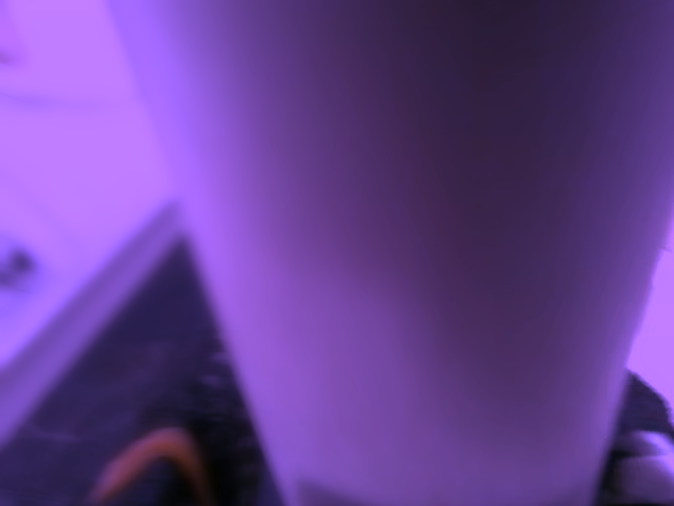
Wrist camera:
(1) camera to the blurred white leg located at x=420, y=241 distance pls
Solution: 4 centimetres
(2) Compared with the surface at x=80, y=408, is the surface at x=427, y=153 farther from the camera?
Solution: No
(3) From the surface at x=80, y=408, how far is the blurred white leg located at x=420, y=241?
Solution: 25 centimetres
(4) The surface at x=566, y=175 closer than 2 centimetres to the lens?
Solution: No
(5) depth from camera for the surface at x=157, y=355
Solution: 26 centimetres
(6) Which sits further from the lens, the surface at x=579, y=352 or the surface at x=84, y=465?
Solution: The surface at x=84, y=465
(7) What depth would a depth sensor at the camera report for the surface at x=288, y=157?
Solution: 4 centimetres
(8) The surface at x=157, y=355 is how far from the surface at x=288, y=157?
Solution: 25 centimetres
